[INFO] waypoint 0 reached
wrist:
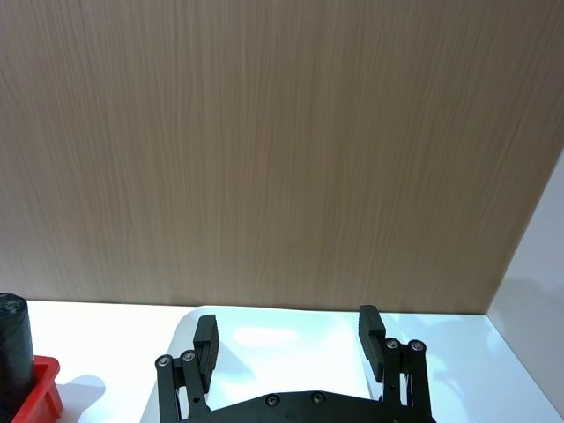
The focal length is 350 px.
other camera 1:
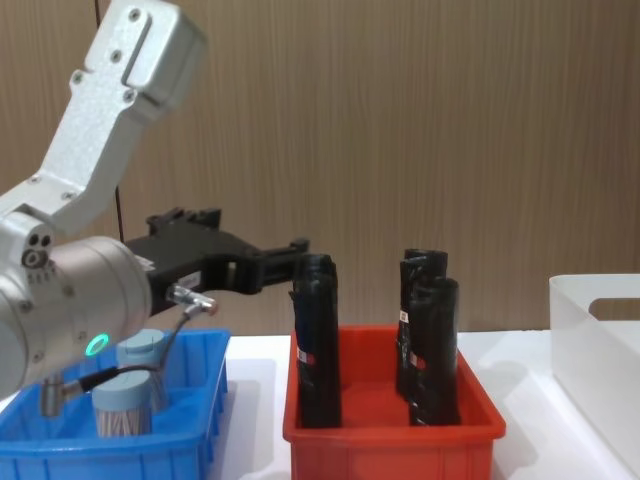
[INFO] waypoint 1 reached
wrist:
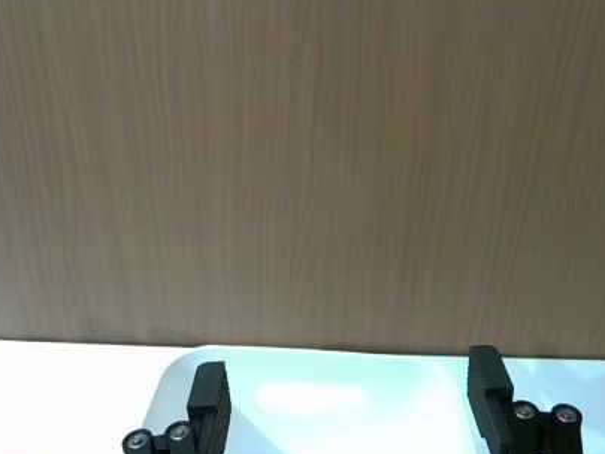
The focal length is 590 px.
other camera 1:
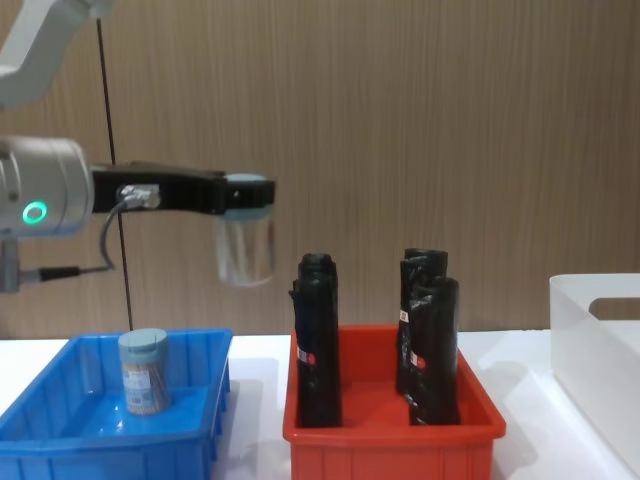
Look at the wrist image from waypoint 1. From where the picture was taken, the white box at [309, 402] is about 42 cm away.
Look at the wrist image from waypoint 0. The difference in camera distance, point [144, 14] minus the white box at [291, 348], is -6 cm.
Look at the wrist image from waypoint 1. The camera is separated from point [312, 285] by 53 cm.
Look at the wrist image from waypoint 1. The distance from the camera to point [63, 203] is 50 cm.
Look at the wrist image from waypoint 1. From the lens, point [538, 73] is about 42 cm away.
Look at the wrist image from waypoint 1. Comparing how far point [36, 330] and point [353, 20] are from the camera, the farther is point [36, 330].
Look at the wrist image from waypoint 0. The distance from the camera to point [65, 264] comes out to 52 cm.
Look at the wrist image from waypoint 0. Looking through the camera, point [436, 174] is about 45 cm away.
